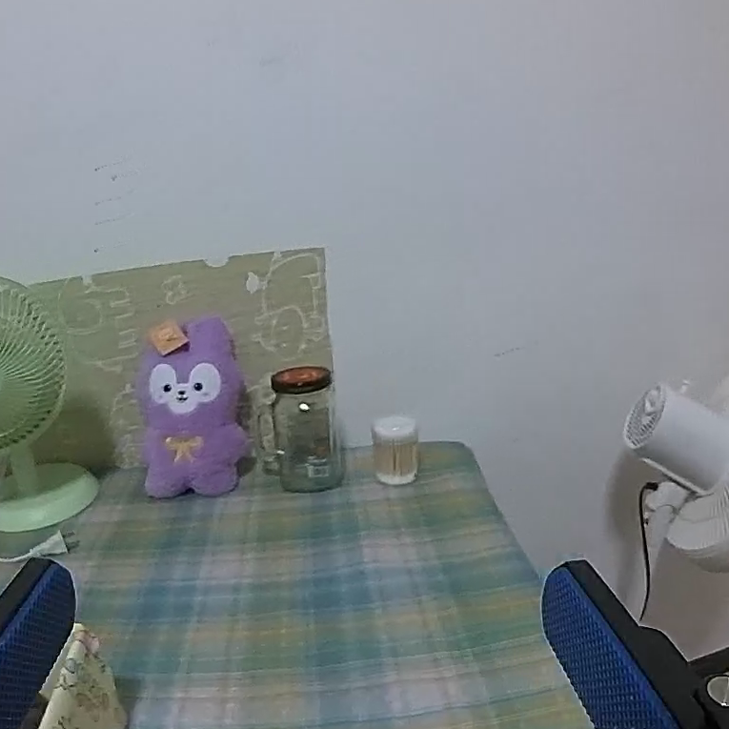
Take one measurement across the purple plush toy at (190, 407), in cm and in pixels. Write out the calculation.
True span ≈ 12.0 cm
Edges: (143, 413), (237, 403)
Span in the image = sqrt((237 - 143)^2 + (413 - 403)^2) = 95 px
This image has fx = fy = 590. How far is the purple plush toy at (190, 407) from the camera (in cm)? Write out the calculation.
Depth = focal length * true span / span in the image = 590 * 12.0 / 95 = 74.5 cm
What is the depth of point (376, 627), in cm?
46.4
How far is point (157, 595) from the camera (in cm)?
53.4
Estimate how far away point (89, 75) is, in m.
0.656
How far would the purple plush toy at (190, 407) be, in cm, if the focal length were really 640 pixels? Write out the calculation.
Depth = focal length * true span / span in the image = 640 * 12.0 / 95 = 80.8 cm
